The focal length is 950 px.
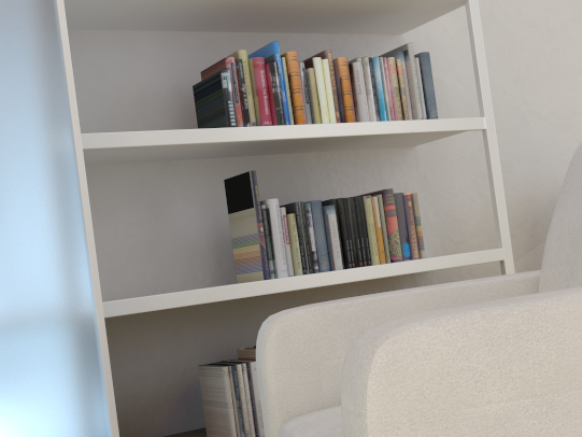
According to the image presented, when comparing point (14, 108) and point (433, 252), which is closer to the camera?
point (14, 108)

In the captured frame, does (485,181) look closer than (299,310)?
No

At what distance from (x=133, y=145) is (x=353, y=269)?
80cm

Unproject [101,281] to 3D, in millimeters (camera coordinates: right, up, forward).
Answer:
(-609, -203, 3073)

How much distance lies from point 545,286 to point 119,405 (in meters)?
1.65

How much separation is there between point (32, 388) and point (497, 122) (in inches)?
95.4

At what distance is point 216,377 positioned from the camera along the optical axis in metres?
2.87

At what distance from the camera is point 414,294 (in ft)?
6.25

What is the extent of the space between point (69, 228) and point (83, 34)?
1017mm

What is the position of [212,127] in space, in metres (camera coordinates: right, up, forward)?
(-0.24, 0.28, 2.99)

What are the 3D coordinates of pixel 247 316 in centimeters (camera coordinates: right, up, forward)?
(-15, -34, 332)

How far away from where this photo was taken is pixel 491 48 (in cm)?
403

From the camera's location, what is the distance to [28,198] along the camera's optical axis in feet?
7.56

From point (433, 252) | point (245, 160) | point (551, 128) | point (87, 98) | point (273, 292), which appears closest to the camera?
point (273, 292)

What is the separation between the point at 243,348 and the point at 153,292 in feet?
1.19

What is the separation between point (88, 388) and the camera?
7.62 ft

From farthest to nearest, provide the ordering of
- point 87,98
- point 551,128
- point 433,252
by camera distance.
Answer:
1. point 551,128
2. point 433,252
3. point 87,98

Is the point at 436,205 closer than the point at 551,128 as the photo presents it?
Yes

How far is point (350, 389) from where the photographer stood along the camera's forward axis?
1.13 metres

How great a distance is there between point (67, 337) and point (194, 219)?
1.01 m

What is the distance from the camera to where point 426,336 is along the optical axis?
109 centimetres

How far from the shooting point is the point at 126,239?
3131 millimetres

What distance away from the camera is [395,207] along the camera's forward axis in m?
3.19
